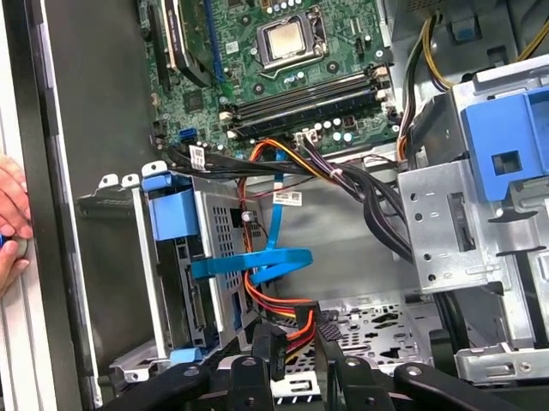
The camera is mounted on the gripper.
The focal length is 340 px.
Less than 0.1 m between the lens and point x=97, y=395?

No.

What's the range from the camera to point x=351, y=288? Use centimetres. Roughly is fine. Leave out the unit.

33

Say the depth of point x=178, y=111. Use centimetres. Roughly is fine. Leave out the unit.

36

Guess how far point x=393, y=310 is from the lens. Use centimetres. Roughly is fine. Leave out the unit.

30

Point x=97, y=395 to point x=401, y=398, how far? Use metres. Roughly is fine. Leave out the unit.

0.18

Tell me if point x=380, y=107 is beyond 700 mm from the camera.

No.

